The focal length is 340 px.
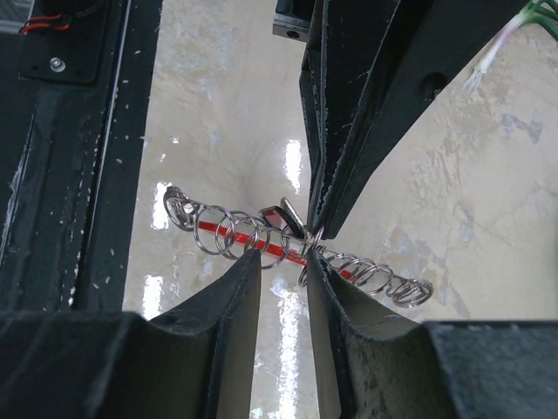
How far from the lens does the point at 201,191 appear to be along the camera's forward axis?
34.0 centimetres

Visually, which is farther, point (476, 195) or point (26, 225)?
point (476, 195)

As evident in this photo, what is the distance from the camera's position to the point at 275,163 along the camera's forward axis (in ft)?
1.18

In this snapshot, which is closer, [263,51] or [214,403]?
[214,403]

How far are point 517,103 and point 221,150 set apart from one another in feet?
1.22

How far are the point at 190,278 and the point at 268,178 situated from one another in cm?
12.4

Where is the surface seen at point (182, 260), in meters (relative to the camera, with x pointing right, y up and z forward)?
(-0.097, -0.043, 0.321)

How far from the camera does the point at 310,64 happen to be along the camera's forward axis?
14.7 cm

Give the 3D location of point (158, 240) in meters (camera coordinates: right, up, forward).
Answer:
(-0.120, -0.024, 0.322)

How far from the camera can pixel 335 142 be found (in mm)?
125

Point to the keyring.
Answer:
(228, 233)

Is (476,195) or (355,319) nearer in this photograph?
(355,319)

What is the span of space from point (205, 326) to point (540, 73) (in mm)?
552

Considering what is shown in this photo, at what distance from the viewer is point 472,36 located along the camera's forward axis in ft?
0.30

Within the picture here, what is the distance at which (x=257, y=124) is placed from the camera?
0.37 metres

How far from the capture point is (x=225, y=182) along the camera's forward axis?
1.132 feet

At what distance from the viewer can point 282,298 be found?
32.6 centimetres

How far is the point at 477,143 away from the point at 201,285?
0.35 metres
